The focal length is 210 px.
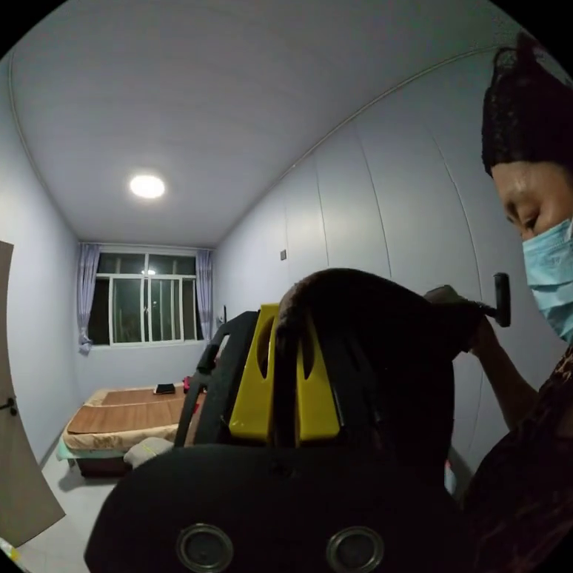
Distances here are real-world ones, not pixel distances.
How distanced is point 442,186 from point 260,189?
2.280 m

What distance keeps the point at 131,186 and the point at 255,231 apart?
1817 millimetres

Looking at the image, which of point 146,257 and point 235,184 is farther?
point 146,257

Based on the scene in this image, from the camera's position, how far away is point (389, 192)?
131.8 cm

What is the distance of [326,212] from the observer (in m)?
1.819

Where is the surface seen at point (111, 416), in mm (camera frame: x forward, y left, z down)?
(1548, 1997, 1409)

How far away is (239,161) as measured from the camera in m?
2.169

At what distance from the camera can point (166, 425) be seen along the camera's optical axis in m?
1.644

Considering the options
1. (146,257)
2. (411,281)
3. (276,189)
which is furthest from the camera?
(146,257)

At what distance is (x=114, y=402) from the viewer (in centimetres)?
190.4

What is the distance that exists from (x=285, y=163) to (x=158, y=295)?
332.4cm

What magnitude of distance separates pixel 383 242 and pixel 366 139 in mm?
955

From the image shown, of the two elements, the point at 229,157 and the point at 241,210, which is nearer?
the point at 229,157

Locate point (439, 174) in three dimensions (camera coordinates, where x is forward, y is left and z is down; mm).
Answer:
(1015, -959, -733)

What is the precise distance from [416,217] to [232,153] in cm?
196.1

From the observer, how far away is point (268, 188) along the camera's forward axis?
2.721m

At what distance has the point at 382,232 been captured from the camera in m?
1.360

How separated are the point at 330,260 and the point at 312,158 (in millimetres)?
1197

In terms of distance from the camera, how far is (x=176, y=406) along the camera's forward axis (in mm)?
2115

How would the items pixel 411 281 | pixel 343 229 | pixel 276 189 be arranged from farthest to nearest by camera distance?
pixel 276 189
pixel 343 229
pixel 411 281

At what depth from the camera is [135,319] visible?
3359 mm

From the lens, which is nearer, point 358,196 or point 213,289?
point 358,196

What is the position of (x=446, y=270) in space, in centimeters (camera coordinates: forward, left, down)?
(98.6, -90.9, -11.1)
